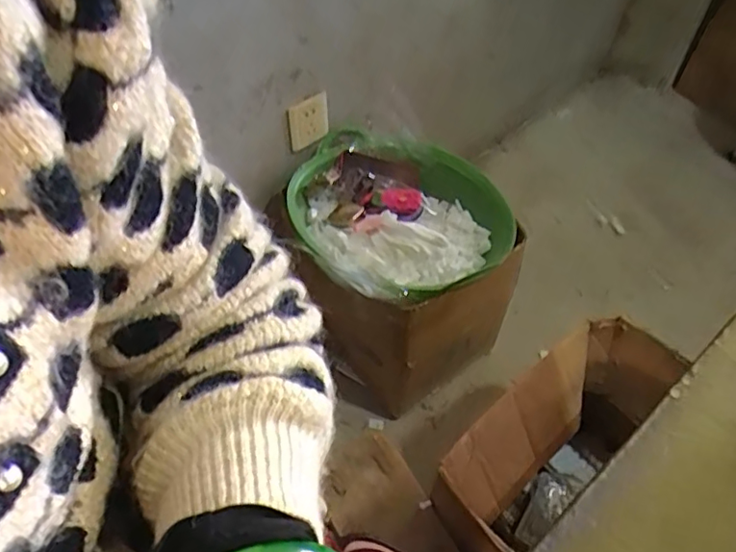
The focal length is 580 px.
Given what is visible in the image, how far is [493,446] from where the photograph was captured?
779 mm

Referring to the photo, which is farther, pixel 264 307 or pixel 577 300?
pixel 577 300

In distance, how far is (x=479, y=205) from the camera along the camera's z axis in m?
1.055

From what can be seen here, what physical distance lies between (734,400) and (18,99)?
15.13 inches

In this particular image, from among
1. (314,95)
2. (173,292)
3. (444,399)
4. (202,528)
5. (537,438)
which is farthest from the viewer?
(444,399)

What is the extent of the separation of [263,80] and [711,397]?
81.7 centimetres

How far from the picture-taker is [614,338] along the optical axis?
87.3 centimetres

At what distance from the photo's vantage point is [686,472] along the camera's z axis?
312 millimetres

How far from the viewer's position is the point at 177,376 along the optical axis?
0.271 meters

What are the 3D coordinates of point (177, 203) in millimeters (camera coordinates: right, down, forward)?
(-78, -30, 240)

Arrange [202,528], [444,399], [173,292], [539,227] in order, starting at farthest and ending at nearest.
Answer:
[539,227]
[444,399]
[173,292]
[202,528]

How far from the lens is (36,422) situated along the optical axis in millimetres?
187

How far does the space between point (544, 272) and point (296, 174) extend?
0.607 metres

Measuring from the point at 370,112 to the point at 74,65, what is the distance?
0.958m

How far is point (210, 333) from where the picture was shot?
27.4 cm

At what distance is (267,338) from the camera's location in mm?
279

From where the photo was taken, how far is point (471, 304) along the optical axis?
1.000 metres

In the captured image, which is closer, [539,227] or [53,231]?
[53,231]

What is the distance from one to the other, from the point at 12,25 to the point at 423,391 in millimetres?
959

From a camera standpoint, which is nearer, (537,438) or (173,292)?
(173,292)

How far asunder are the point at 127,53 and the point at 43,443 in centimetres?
12.9

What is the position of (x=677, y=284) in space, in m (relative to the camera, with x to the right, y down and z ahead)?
(0.702, 0.019, 1.302)

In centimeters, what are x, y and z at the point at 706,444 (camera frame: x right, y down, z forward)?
(19.2, 9.6, 32.4)
